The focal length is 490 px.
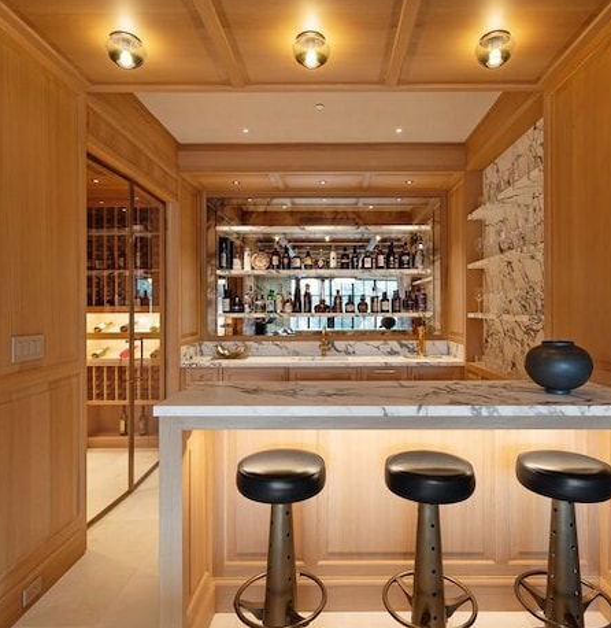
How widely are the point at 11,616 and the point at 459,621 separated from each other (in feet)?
6.45

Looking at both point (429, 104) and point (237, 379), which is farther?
point (237, 379)

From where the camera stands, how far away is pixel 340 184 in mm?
4766

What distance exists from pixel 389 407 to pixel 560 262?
1507 millimetres

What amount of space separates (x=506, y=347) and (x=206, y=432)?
2528 mm

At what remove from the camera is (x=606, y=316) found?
2.20 m

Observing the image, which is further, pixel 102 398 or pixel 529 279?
pixel 102 398

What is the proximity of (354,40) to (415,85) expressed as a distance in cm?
54

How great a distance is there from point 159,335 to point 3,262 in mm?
2110

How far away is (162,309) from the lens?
4.24 m

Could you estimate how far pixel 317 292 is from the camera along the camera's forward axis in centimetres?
500

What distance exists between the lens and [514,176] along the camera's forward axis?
348 centimetres

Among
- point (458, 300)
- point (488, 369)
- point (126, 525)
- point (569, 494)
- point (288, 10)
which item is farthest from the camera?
point (458, 300)

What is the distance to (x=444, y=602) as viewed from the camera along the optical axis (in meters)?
1.82

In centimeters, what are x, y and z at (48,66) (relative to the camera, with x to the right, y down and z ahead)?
(-128, -123, 241)

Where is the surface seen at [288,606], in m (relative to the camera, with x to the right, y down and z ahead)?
(-0.06, 1.09, 1.82)

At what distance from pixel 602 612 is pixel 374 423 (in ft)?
5.04

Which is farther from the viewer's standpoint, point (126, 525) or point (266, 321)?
point (266, 321)

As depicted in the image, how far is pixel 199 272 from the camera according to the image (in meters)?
4.84

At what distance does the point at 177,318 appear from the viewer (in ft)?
14.0

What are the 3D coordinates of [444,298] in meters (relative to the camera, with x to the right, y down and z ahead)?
(1.39, -0.16, 4.85)

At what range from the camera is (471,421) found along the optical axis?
176 cm

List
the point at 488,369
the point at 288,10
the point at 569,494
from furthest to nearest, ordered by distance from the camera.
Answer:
the point at 488,369 → the point at 288,10 → the point at 569,494
